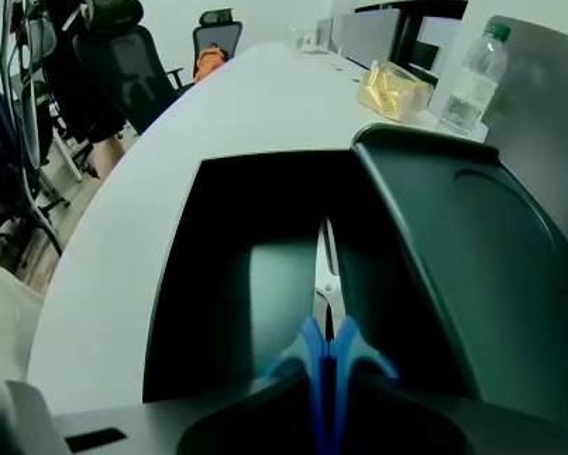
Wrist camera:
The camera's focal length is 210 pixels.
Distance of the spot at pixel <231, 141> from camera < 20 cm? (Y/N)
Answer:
N.
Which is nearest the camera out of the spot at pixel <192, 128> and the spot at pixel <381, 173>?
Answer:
Of the spot at pixel <192, 128> and the spot at pixel <381, 173>, the camera is closer to the spot at pixel <381, 173>.
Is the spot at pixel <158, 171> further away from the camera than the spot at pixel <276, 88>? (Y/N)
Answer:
N.
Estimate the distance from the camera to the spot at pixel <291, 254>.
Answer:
From where the picture was taken, the spot at pixel <291, 254> is about 16.4 cm away.
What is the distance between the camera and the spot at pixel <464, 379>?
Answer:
From where the picture was taken, the spot at pixel <464, 379> is about 4.2 cm away.
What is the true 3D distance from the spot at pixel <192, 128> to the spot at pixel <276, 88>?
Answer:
In the real scene, the spot at pixel <192, 128> and the spot at pixel <276, 88> are separated by 26.7 cm, point to point.
